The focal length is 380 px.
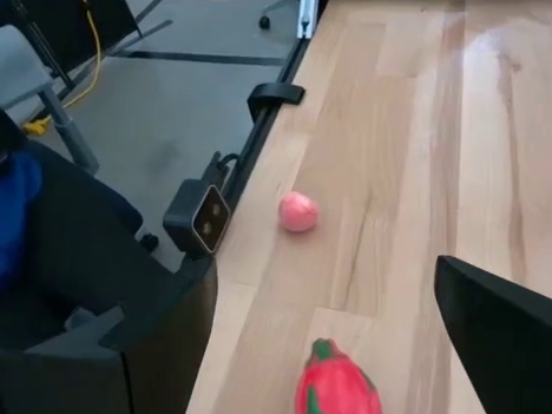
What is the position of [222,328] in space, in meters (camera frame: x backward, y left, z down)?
(-0.278, 0.039, 0.088)

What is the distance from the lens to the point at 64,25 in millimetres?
1958

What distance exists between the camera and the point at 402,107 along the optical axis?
38.6 cm

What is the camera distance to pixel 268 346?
265mm

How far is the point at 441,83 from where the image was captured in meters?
0.40

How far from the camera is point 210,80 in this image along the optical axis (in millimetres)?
1914

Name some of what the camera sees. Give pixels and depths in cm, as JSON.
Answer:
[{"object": "pink ball", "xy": [296, 211], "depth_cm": 30.0}, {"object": "red fruit", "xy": [336, 388], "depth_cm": 19.9}]

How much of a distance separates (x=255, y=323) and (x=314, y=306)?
4.4 cm

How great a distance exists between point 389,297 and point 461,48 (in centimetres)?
32.2

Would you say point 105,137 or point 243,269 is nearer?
point 243,269

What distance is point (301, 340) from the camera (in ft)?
0.86

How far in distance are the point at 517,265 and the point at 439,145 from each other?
0.424ft

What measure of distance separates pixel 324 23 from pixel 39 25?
6.306ft

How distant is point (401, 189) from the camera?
0.33m

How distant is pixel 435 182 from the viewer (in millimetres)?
324

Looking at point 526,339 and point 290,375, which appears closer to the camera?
point 526,339

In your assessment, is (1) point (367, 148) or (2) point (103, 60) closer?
(1) point (367, 148)

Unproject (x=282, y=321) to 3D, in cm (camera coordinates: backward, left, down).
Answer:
(-27.3, -0.5, 8.2)
